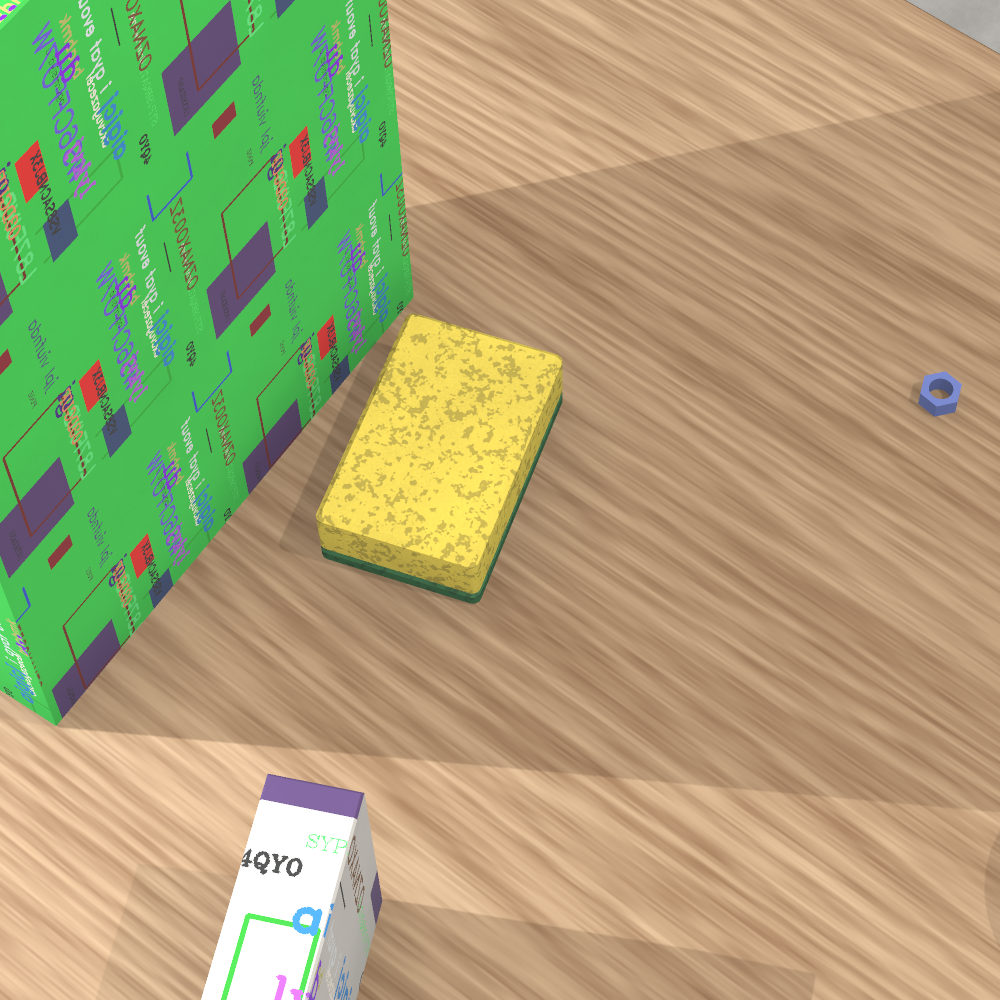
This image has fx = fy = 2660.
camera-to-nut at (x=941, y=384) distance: 907 mm
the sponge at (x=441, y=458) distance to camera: 869 mm
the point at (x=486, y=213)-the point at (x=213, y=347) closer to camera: the point at (x=213, y=347)
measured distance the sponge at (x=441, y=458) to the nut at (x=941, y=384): 176 mm
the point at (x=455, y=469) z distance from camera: 866 mm
